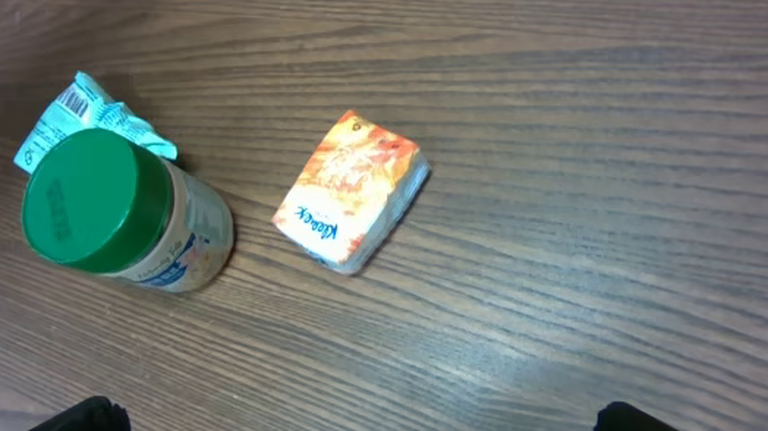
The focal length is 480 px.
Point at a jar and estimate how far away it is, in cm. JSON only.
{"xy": [128, 222], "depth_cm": 20.8}
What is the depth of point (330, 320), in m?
0.257
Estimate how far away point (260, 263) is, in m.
0.278
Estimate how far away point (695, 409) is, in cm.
20.2
